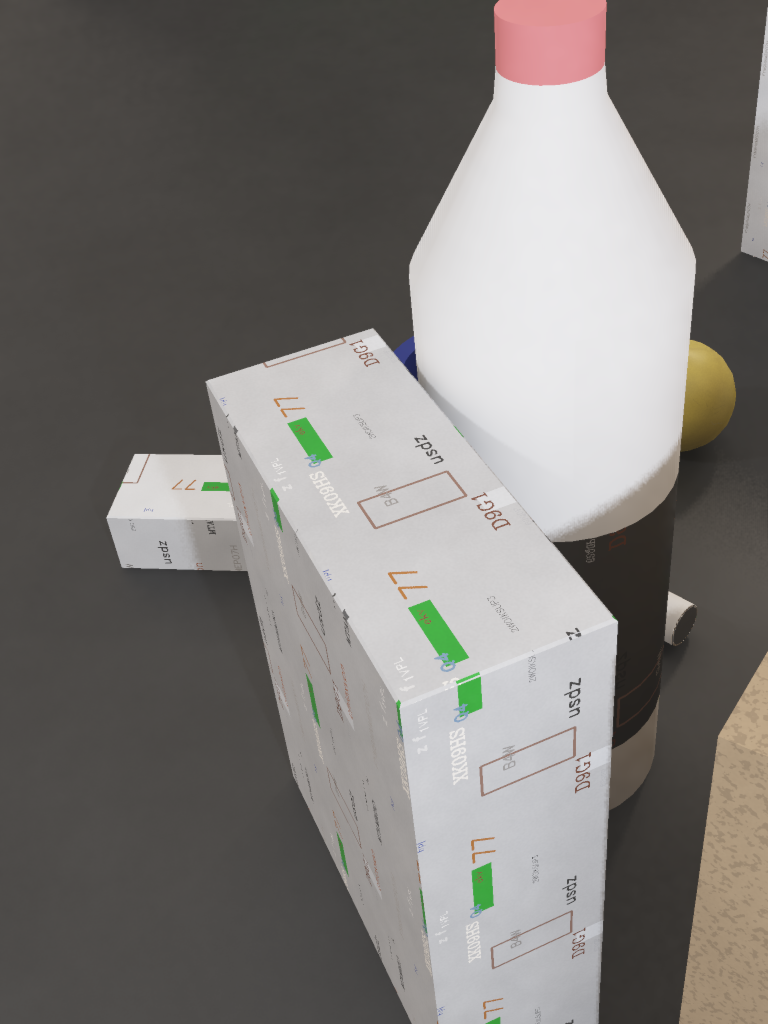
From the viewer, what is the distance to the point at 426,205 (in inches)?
35.95

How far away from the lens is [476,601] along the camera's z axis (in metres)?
0.315

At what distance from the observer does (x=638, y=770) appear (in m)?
0.508

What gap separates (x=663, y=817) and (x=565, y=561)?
0.731 feet

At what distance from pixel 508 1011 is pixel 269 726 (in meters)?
0.189

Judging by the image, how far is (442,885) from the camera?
345mm

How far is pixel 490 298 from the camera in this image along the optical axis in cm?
35.8

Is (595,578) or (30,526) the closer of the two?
(595,578)

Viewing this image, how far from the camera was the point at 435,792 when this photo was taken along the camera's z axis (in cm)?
31.8

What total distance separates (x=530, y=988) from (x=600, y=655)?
0.490 ft

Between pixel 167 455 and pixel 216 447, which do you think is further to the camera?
pixel 216 447

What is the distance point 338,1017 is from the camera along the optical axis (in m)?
0.454

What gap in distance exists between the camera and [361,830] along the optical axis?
0.408m

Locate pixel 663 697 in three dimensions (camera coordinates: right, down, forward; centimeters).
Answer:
(12.3, 8.2, 55.1)

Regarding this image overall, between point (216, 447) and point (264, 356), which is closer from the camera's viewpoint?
point (216, 447)

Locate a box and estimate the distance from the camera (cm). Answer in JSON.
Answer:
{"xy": [428, 683], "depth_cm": 29.6}

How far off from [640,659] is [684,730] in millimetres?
93

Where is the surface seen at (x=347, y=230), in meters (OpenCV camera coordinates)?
(-0.026, -0.201, 0.895)
